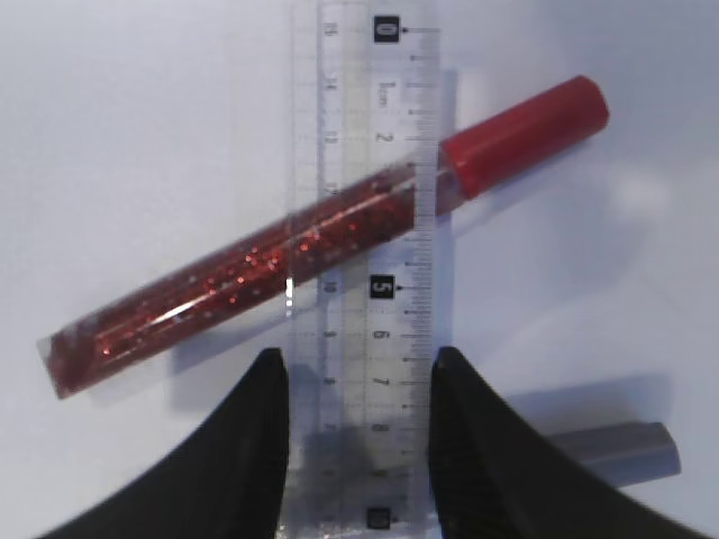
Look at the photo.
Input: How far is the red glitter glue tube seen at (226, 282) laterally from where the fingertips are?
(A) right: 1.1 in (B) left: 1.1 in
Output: B
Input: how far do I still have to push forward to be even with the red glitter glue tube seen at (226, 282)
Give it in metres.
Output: 0.007 m.
